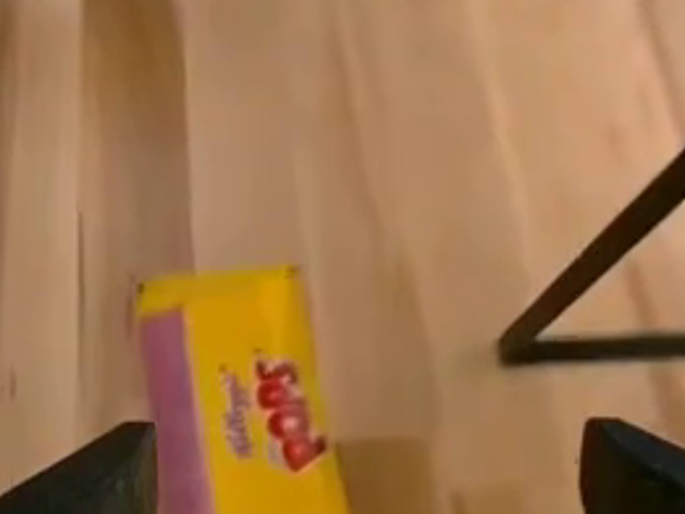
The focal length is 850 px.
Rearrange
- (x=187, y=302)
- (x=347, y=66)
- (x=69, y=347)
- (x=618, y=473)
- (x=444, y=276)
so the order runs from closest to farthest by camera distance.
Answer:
(x=618, y=473), (x=187, y=302), (x=69, y=347), (x=444, y=276), (x=347, y=66)

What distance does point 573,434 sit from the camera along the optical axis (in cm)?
32.9

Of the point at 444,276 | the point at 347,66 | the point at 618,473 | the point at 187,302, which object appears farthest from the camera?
the point at 347,66

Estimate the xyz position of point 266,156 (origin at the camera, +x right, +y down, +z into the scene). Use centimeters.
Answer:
(-3.2, -4.2, 35.9)

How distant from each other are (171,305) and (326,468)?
49mm

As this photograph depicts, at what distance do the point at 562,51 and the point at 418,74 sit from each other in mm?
75

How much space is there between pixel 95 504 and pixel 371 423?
0.789 ft

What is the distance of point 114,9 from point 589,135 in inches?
8.68

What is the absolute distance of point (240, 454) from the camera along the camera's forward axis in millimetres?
173

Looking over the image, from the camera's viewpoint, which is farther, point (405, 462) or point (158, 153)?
point (158, 153)

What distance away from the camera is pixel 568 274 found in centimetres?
27.6

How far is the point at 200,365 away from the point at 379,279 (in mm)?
169

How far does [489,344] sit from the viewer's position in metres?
0.34

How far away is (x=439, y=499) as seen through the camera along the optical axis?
307 millimetres

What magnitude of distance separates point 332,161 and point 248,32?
75 mm

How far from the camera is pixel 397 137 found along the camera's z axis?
0.38m

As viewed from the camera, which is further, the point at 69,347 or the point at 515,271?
the point at 515,271

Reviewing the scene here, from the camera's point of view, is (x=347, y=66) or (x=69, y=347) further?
(x=347, y=66)

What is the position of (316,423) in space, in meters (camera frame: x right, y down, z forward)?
(-0.006, 0.036, 0.183)

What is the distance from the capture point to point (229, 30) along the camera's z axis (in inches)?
15.16

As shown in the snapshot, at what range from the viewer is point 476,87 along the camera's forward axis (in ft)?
1.30

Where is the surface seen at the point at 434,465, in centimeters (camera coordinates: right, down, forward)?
(3.4, 7.7, 31.3)

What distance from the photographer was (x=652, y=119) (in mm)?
407
